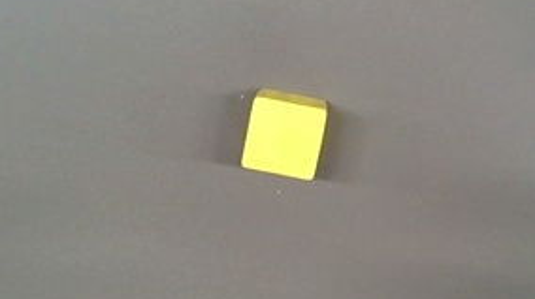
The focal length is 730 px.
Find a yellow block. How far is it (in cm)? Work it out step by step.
Pixel: (285, 132)
Endpoints: (277, 174), (293, 95)
Size in the image = sqrt((293 - 277)**2 + (174 - 95)**2) = 81 px
Physical size ~ 5.5 cm
Distance = focal length * physical size / size in the image = 730 * 5.5 / 81 = 49.6 cm
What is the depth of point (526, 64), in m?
0.529
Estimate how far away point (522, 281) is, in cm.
55.6
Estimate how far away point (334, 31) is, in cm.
52.5
